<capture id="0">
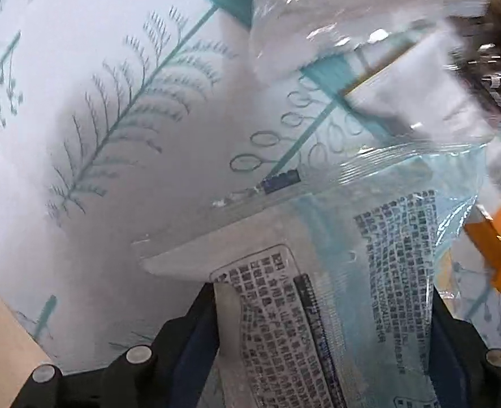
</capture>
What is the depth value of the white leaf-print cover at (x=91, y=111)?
About 16.4 cm.
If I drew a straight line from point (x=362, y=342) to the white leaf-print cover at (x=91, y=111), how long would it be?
approx 16.1 cm
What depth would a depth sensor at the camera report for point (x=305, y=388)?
I'd estimate 9.4 cm.
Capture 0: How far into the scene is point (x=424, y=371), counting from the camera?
9.0 cm from the camera.
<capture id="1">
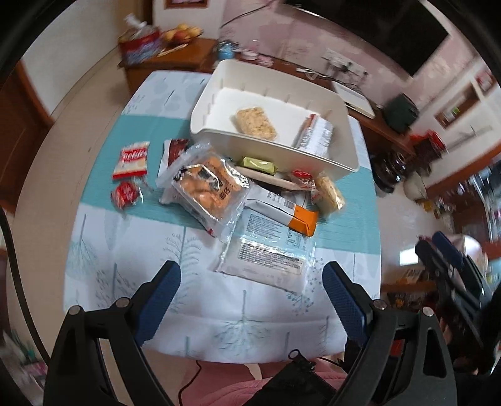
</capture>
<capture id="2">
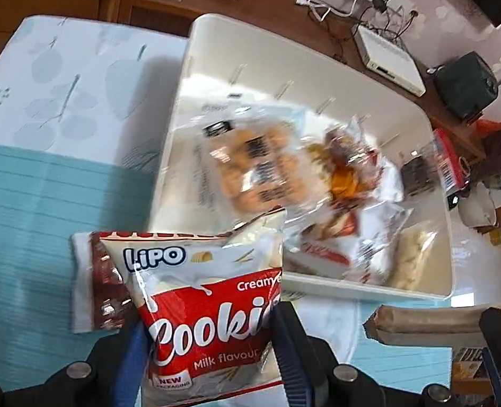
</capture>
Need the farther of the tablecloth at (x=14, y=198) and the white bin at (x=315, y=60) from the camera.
It would be the white bin.
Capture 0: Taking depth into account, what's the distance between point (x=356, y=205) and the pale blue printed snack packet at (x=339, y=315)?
Best guess: 3.2 cm.
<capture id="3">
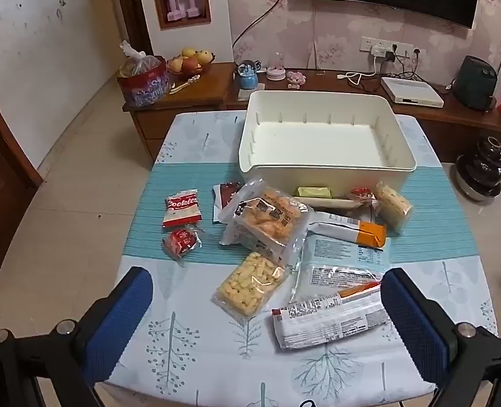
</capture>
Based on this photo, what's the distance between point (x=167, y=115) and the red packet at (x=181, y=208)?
Close to 85.0 cm.
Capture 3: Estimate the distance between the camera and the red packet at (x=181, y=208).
About 49.0 cm.
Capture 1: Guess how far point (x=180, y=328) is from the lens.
Depth: 24.7 cm.
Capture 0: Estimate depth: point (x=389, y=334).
It's about 9.2 cm away.
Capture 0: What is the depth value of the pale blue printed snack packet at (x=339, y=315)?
Roughly 9.3 cm from the viewpoint.
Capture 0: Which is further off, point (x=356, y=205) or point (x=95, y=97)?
The more distant is point (x=95, y=97).
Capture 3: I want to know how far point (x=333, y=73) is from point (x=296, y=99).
106.2 cm or so.
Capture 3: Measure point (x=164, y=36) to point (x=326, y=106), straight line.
I get 113.1 cm.
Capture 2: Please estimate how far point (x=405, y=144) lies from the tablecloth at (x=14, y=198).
My estimate is 45.8 cm.
